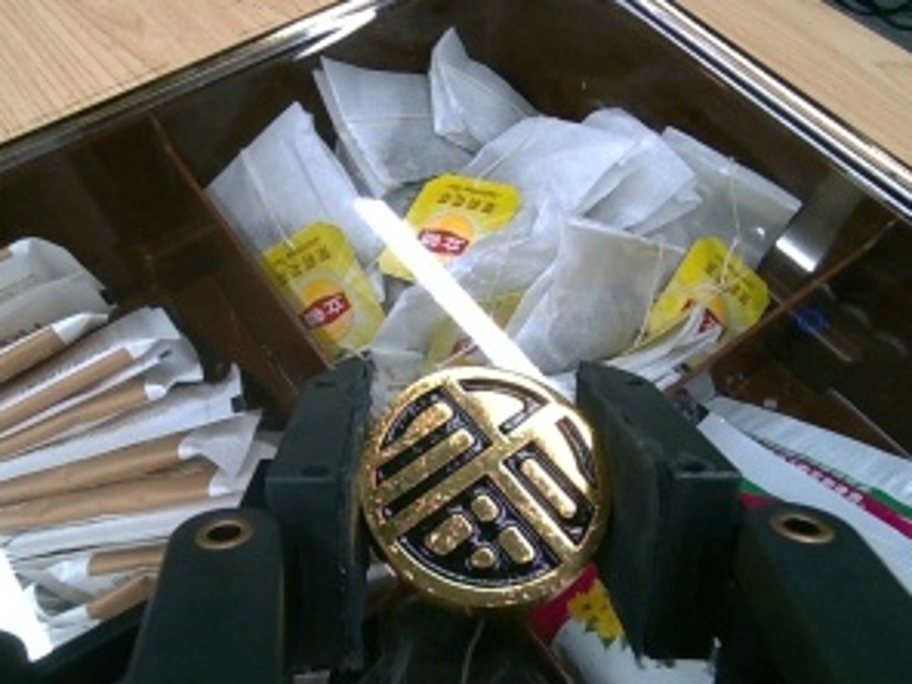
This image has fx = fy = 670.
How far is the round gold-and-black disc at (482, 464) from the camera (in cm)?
8.5
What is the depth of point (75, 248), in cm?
17.2
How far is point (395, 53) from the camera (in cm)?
18.9
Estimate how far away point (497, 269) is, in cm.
14.5
